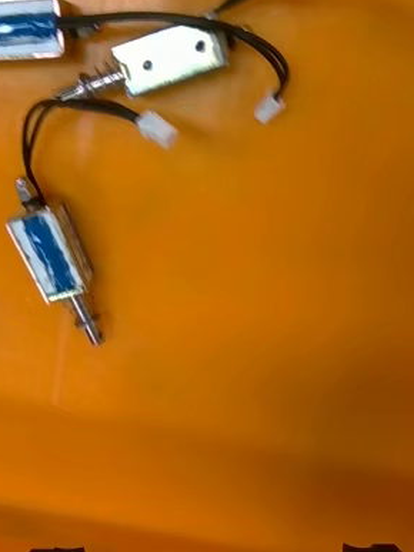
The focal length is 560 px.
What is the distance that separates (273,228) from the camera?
7.24 inches

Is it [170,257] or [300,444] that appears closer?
[170,257]

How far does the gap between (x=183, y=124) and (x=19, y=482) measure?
15.7 centimetres

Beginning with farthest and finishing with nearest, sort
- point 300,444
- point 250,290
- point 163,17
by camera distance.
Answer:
point 300,444 → point 250,290 → point 163,17

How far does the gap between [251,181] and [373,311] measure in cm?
6.2

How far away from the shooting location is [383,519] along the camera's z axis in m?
0.224

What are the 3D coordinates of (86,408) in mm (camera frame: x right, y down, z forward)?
(-46, 51, 212)

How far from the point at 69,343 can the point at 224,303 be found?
0.058 meters

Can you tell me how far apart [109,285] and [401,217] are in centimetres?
10.0

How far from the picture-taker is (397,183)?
177mm

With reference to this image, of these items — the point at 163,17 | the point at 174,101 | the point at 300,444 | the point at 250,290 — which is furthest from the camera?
the point at 300,444

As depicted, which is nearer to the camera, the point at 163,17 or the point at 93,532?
the point at 163,17

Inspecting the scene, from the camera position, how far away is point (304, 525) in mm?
227

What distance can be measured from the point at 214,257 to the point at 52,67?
0.076m

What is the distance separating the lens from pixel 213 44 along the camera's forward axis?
153 mm

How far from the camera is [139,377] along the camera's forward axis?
0.206m

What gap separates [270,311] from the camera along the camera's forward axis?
194mm

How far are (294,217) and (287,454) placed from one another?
0.094 meters

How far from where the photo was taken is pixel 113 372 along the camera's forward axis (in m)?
0.206

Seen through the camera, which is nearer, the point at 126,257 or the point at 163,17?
the point at 163,17

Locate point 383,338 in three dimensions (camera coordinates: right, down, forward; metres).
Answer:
(0.062, 0.022, 0.196)

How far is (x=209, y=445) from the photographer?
215mm

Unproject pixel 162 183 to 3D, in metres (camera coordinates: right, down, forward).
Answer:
(-0.014, -0.029, 0.180)
